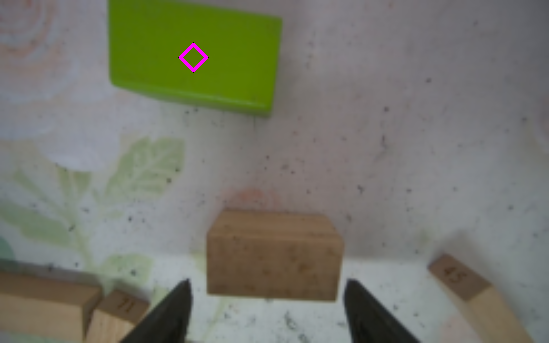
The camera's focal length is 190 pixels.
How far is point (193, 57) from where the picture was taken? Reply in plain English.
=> I'd estimate 6.8 cm.
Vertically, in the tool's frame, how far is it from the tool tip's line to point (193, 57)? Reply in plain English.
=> 9.4 cm up.
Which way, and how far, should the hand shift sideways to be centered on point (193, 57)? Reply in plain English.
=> For point (193, 57): 2.6 cm to the left.
